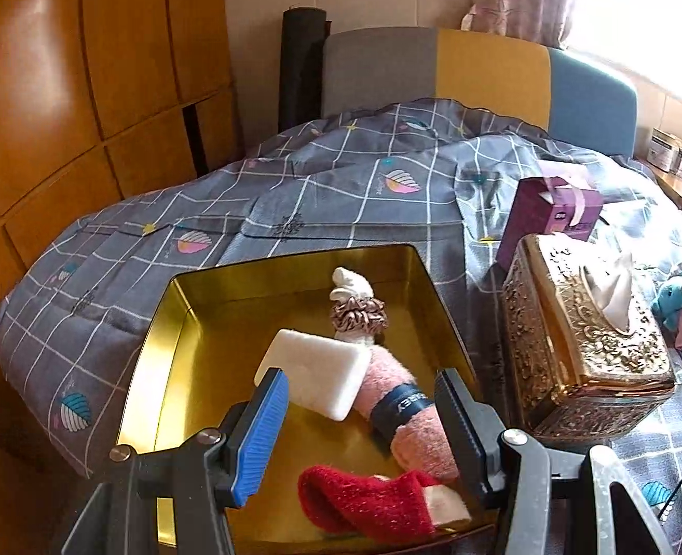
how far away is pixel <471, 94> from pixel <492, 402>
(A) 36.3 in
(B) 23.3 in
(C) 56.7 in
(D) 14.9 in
(A) 36.3 in
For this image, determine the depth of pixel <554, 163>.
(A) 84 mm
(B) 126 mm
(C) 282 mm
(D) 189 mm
(C) 282 mm
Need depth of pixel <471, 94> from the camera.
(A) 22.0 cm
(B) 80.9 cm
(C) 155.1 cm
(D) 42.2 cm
(B) 80.9 cm
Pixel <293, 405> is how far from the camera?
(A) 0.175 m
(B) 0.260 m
(B) 0.260 m
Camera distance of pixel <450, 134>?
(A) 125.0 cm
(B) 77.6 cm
(B) 77.6 cm
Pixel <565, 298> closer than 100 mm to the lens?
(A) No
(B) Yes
(A) No
